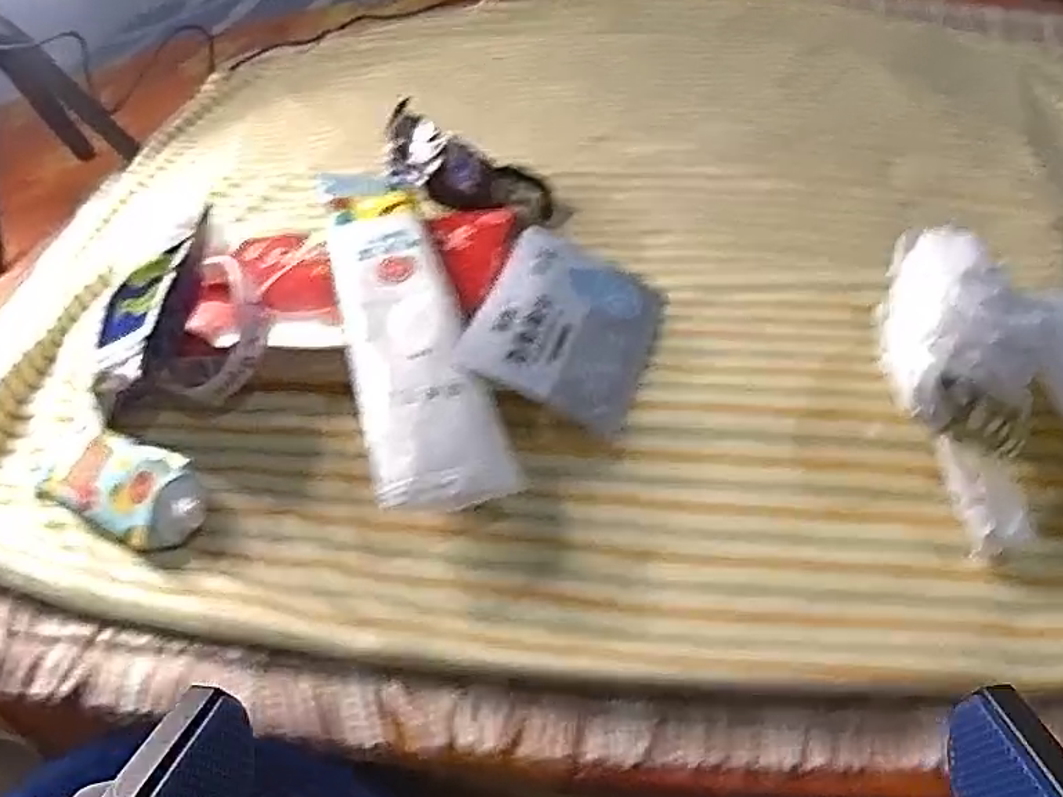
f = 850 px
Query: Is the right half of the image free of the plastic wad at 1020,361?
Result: no
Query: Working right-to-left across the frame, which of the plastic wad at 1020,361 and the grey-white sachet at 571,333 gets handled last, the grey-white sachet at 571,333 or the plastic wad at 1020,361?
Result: the grey-white sachet
